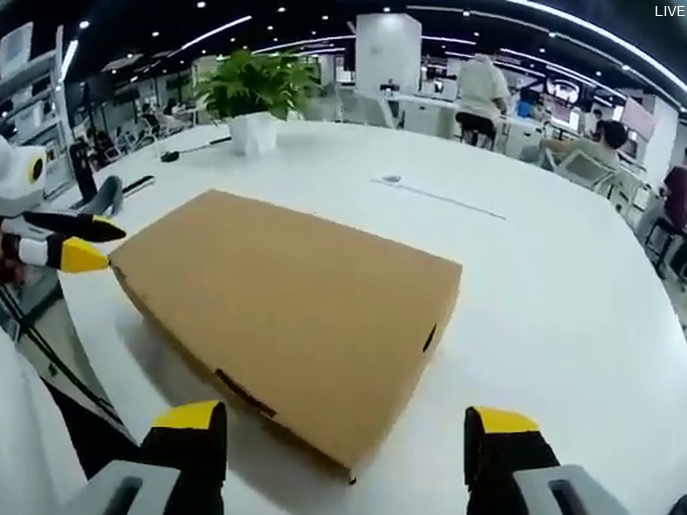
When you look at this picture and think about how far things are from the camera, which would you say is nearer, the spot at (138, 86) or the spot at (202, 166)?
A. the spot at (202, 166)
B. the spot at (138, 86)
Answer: A
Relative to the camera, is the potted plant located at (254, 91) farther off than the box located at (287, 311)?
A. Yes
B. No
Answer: A
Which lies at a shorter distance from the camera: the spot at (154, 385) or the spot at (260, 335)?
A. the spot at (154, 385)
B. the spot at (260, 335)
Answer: B
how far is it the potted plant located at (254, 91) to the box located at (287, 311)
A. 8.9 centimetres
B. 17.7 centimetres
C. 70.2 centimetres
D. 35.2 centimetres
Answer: C
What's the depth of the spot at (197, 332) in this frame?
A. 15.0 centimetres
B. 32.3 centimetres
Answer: A
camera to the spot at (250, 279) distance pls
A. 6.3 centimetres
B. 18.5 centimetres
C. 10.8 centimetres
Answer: B
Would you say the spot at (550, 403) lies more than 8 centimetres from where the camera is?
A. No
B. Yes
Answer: B
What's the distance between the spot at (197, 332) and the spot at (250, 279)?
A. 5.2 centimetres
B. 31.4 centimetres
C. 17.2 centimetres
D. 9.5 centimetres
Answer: A
